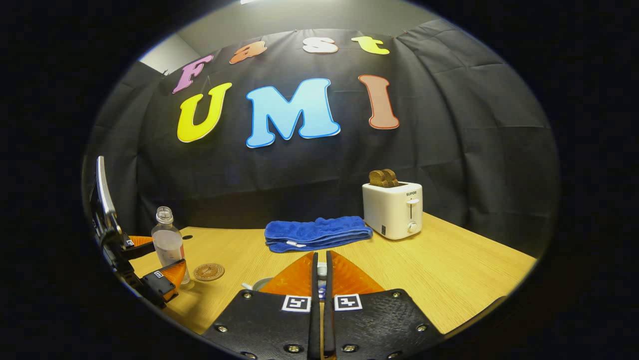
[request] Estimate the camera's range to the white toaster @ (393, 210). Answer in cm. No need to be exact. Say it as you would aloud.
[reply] forty centimetres
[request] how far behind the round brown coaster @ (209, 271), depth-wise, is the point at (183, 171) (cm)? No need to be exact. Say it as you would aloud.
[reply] thirty centimetres
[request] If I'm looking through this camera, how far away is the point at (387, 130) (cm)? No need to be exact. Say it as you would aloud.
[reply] sixty-four centimetres
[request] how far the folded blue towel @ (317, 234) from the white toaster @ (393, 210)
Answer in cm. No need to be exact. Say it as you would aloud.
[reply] twenty-four centimetres
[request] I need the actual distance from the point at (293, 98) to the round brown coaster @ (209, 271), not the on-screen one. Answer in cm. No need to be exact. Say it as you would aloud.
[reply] seventy-six centimetres
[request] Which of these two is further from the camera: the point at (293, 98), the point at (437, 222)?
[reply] the point at (293, 98)
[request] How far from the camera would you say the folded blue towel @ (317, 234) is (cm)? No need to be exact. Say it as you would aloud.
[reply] forty-eight centimetres
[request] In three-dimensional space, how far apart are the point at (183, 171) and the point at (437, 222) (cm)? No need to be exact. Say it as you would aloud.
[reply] one hundred twelve centimetres
